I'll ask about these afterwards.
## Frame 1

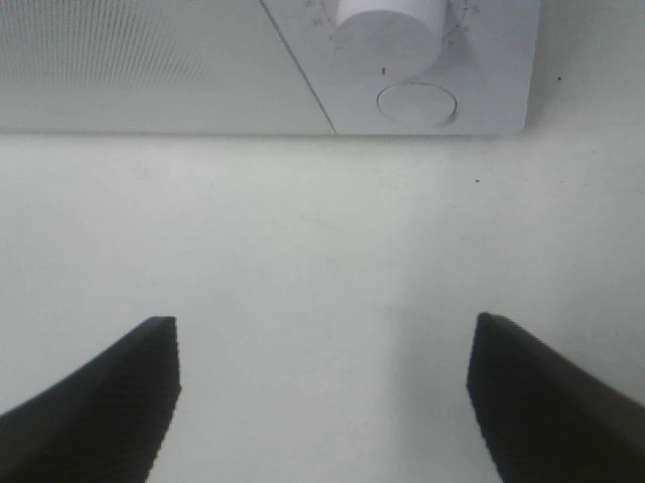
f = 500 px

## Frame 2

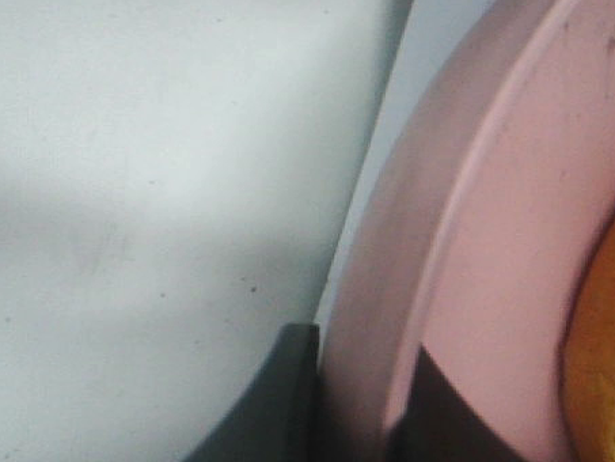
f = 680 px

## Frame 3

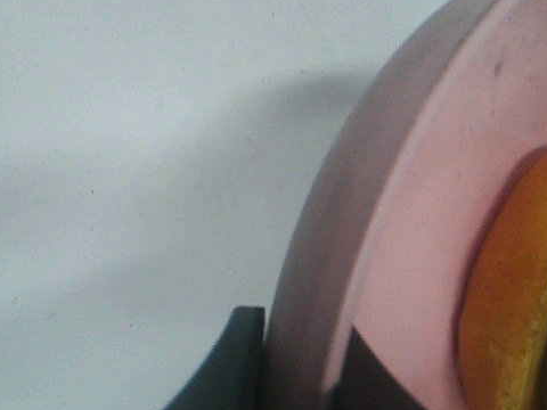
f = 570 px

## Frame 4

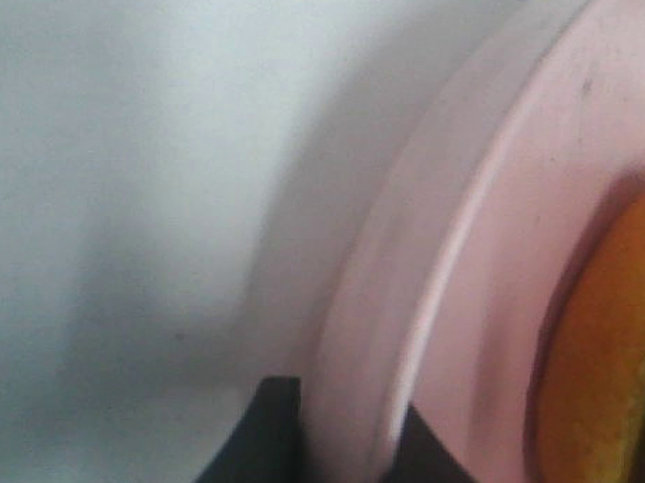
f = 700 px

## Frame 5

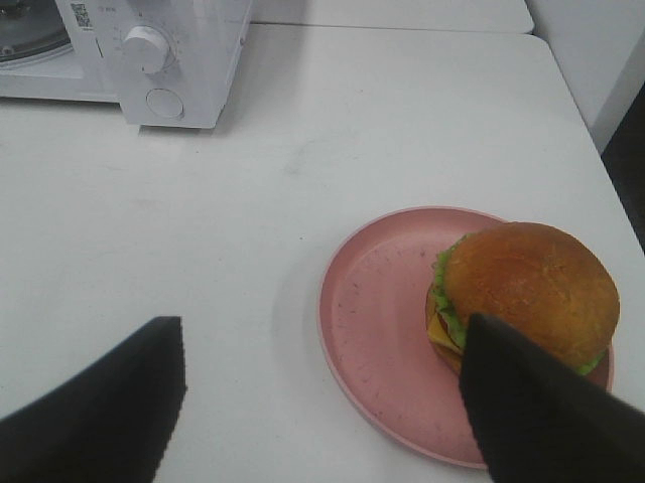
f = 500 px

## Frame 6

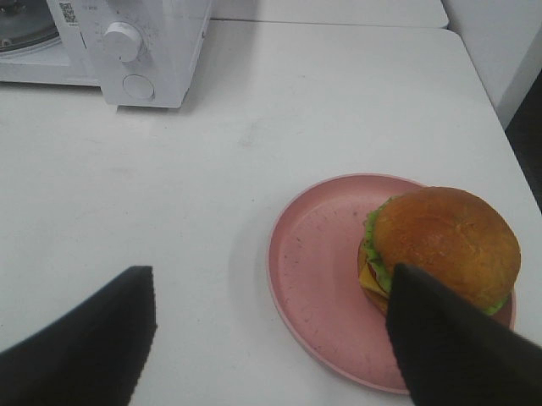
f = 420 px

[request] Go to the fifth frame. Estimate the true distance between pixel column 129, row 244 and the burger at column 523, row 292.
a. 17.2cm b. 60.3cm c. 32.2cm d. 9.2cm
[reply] c. 32.2cm
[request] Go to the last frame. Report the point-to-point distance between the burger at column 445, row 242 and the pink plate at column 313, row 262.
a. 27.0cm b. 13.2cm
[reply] b. 13.2cm
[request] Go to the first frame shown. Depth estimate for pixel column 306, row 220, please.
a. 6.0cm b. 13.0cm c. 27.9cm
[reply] c. 27.9cm
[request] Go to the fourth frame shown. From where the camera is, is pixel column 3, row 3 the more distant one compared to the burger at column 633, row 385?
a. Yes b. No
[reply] b. No
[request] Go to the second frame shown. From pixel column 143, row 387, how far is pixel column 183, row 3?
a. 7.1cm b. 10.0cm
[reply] b. 10.0cm
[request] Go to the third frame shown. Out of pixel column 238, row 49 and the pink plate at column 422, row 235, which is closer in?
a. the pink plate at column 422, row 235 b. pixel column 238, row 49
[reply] a. the pink plate at column 422, row 235
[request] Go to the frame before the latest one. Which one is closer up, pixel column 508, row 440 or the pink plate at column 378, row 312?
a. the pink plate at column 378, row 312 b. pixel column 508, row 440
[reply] b. pixel column 508, row 440
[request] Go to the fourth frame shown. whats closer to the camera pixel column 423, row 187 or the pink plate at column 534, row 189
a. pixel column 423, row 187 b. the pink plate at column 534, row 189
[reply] a. pixel column 423, row 187
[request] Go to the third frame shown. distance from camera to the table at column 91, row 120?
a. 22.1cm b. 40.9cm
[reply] a. 22.1cm
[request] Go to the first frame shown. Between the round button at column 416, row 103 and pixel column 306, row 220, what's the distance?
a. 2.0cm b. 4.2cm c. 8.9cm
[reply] c. 8.9cm
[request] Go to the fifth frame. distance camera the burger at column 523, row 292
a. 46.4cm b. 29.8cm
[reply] b. 29.8cm
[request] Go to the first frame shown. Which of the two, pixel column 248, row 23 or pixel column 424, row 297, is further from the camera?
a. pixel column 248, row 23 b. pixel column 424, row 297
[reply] b. pixel column 424, row 297
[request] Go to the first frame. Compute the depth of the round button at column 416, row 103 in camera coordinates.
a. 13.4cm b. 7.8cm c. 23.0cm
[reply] c. 23.0cm
